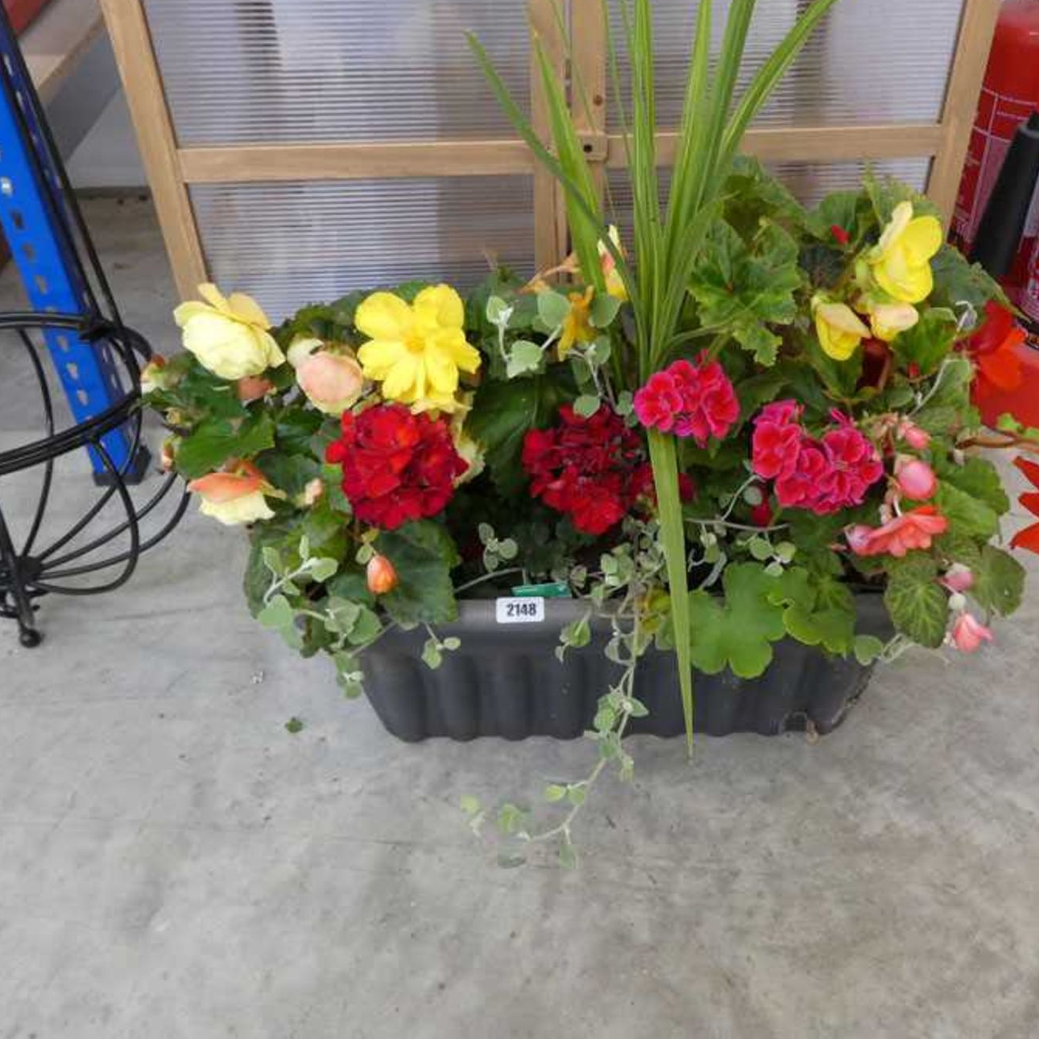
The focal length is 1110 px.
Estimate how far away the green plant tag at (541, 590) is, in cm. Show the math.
Edges: (511, 590), (569, 590)
True span ≈ 5.0 cm
Apparent span = 569 − 511 = 58 px
Distance from the camera = focal length × true span / apparent span = 1110 × 5.0 / 58 = 95.7 cm
